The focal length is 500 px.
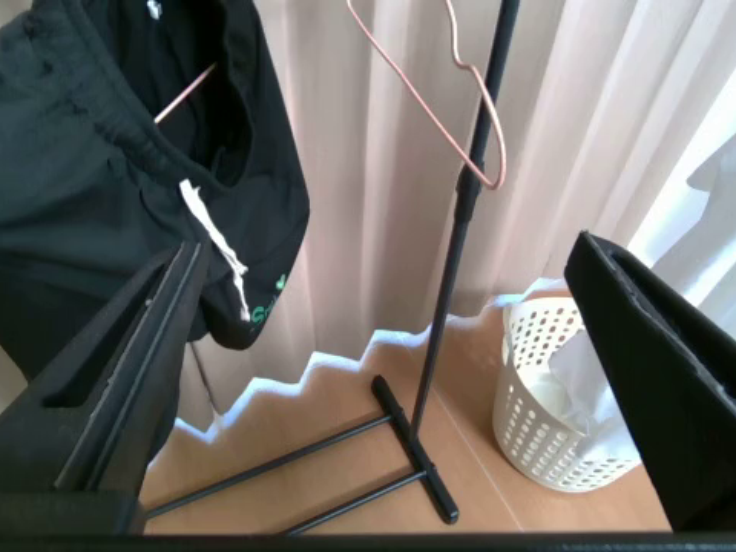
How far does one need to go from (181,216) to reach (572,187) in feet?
3.792

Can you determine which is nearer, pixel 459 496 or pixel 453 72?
pixel 453 72

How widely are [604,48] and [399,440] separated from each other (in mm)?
1012

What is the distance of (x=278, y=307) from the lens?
1.120m

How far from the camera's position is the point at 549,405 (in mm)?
1065

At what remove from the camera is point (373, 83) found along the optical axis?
0.829 m

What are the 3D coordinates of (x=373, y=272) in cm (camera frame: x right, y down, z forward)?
(1.0, -1.1, 118.8)

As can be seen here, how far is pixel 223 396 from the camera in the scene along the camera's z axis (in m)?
1.253

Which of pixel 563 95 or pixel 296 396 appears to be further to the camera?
pixel 296 396

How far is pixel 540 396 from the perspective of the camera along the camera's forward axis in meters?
1.076

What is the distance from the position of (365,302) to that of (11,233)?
3.200 ft

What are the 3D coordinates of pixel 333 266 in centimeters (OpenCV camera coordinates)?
(-8.1, -2.4, 115.2)

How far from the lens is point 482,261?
1.400m

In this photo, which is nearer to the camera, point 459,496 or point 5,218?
point 5,218

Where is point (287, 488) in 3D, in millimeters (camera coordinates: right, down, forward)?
(-197, 514, 1212)

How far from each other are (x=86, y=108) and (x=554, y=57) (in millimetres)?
903

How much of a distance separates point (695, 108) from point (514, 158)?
1.842 ft

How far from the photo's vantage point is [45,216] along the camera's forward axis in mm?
324

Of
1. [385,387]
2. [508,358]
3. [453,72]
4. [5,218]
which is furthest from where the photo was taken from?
[385,387]

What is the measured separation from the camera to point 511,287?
5.168 ft

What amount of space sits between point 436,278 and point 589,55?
0.608 meters

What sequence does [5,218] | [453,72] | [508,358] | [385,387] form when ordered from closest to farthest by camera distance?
[5,218] < [453,72] < [508,358] < [385,387]

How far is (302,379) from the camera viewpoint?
1.435m
